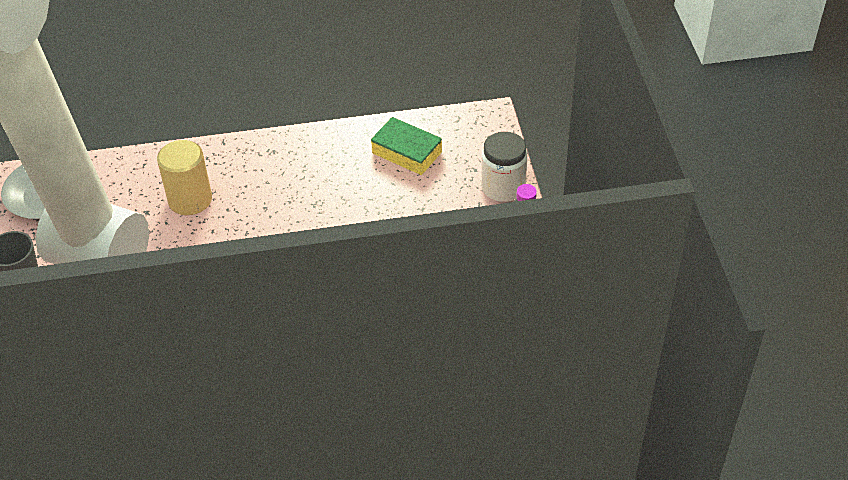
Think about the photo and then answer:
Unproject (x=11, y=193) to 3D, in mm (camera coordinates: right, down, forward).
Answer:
(-693, -78, 2103)

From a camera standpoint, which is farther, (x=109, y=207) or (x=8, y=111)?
(x=109, y=207)

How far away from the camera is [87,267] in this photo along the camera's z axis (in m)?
1.258

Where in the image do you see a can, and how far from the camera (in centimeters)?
(184, 177), 200.9 centimeters

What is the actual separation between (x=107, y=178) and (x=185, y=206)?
0.581ft

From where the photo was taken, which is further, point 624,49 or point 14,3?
point 624,49

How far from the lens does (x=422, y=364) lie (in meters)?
1.462

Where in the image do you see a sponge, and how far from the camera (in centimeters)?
[406, 145], 212.9 centimeters

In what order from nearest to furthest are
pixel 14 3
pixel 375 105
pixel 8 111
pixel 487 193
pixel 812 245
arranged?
pixel 14 3
pixel 8 111
pixel 487 193
pixel 812 245
pixel 375 105

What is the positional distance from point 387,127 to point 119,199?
470 millimetres

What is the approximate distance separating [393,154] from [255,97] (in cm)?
127.0

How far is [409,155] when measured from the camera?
2113 mm

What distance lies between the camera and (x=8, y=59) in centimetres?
146.1

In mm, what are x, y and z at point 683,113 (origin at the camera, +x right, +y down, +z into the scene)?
(673, -328, 3245)

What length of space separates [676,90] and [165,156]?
170.0cm

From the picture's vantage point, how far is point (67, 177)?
1645mm

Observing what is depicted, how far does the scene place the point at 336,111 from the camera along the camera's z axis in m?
3.276

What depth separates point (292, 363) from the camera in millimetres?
1419

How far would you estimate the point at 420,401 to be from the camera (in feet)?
4.986
